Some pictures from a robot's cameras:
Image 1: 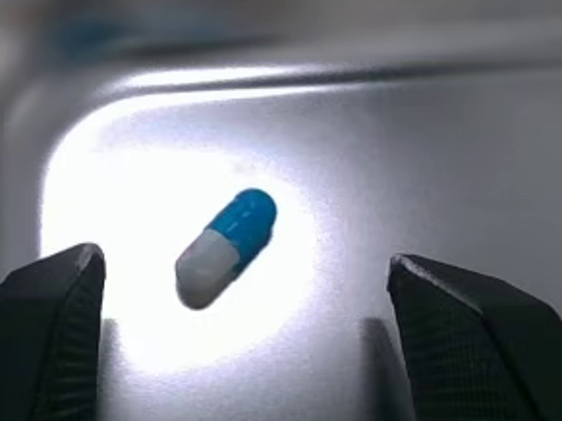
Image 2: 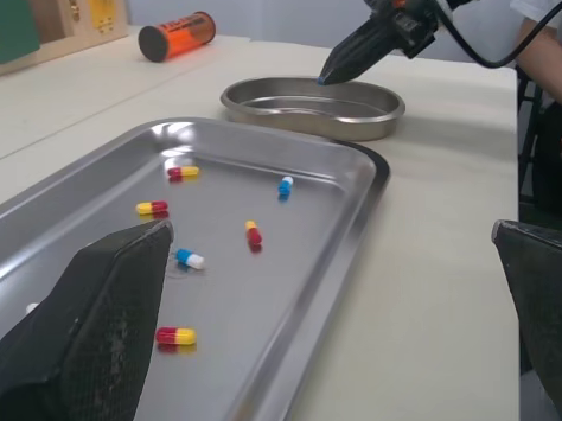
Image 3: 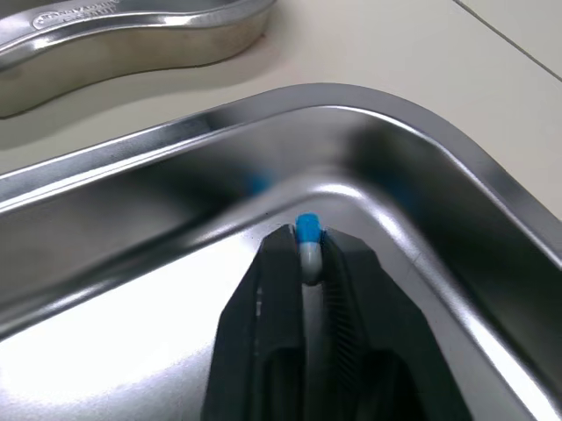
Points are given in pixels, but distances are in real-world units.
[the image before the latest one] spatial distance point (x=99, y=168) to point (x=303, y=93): 9.9 in
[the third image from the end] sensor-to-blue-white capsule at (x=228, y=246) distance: 4.7 in
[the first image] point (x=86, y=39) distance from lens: 4.9 in
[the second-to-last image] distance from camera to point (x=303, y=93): 20.0 in
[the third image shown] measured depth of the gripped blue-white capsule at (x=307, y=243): 3.9 in
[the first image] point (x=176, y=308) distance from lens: 4.6 in
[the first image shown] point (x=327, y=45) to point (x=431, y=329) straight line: 2.4 in
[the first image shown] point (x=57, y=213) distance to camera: 4.8 in
